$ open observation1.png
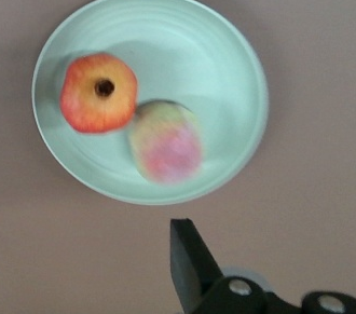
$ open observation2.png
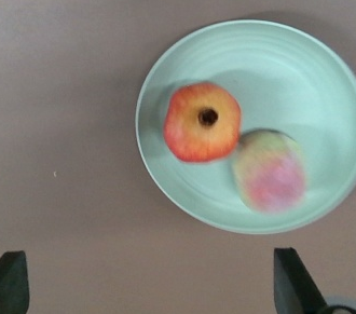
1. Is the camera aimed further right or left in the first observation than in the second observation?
Right
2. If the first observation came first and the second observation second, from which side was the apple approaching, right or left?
Left
